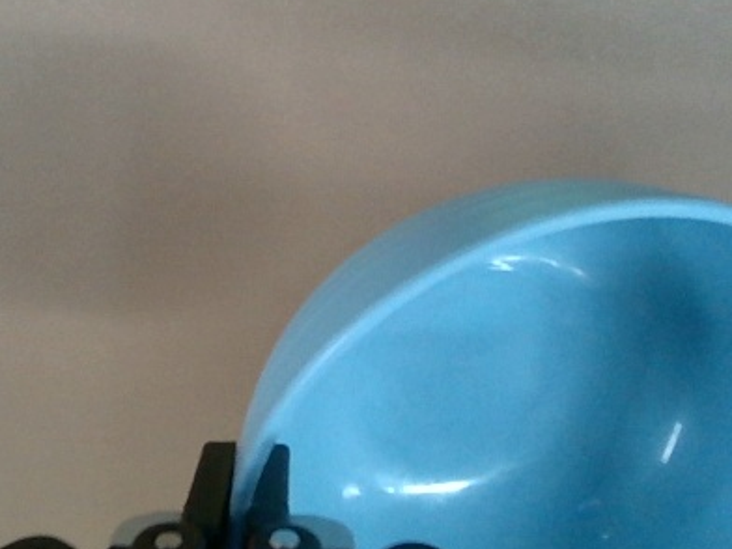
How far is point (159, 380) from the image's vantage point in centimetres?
40.3

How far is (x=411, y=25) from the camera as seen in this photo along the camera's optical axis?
1.108 ft

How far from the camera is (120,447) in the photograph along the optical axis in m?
0.420

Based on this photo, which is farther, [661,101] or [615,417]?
[661,101]

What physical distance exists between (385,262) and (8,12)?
0.264 metres

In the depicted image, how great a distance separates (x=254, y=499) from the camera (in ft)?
0.449

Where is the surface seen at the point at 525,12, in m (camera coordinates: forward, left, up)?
(0.344, -0.075, 0.124)

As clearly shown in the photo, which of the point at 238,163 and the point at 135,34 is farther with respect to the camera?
the point at 238,163

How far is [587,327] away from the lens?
0.195 m

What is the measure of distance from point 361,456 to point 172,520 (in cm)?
7.8

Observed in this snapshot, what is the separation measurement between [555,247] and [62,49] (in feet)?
0.813

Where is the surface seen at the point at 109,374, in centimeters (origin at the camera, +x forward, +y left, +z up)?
(39.7, 14.4, -5.6)

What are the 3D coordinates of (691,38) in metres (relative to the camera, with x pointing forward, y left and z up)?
(0.362, -0.158, 0.115)

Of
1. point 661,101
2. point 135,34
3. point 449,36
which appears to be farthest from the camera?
point 661,101

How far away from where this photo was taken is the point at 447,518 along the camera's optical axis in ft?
0.667

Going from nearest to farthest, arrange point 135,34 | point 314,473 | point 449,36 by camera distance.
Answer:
point 314,473, point 135,34, point 449,36

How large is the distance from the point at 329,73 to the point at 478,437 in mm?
203

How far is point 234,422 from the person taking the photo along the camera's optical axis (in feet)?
1.387

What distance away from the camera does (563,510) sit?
20.1cm

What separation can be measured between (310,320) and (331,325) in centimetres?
1.3

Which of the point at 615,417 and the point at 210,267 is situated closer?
the point at 615,417

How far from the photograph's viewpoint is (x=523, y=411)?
202 mm

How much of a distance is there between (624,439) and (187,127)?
0.782 ft
